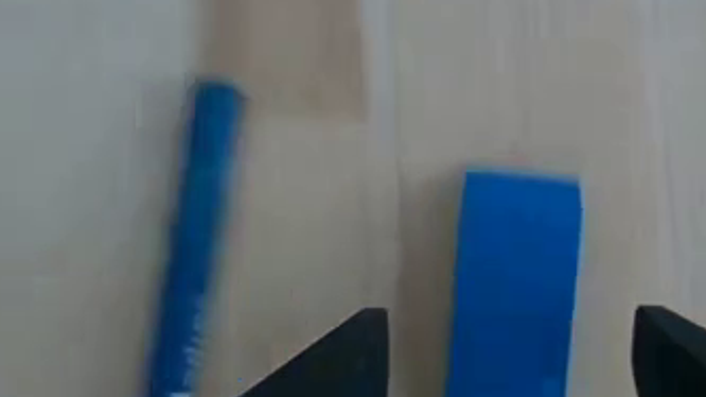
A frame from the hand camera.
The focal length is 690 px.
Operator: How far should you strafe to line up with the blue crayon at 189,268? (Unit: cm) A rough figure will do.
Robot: left: 6 centimetres
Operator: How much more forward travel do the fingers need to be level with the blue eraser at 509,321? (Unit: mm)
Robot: 10 millimetres
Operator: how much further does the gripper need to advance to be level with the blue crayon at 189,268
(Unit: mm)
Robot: 16 millimetres
